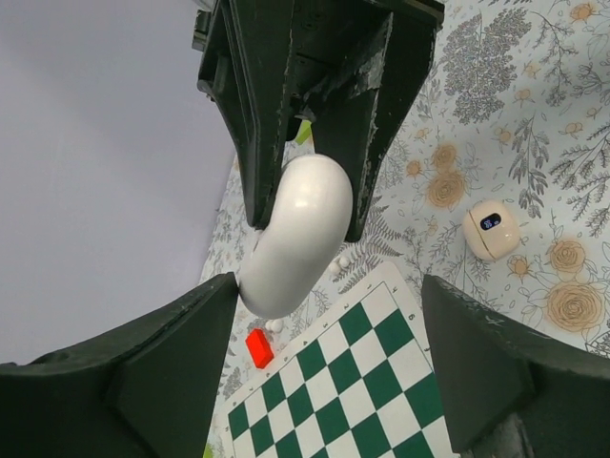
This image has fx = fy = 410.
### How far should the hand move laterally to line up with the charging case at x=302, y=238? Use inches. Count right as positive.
-0.3

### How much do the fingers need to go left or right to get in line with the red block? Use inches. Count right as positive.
-3.9

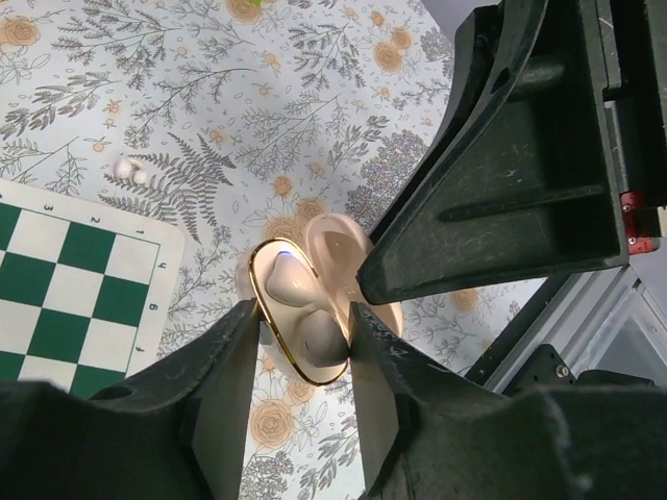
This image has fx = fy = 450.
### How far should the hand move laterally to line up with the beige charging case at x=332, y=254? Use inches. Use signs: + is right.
0.4

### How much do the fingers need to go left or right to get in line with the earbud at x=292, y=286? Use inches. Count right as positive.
-0.1

